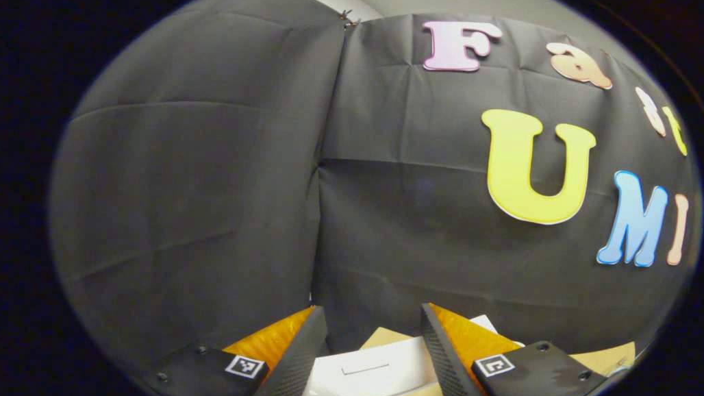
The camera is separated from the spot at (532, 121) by 0.415 m.
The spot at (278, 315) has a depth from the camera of 0.624 m.
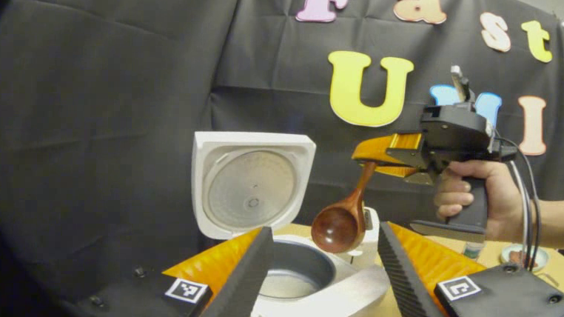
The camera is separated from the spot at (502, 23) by 0.568 m.
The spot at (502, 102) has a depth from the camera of 0.663 m.
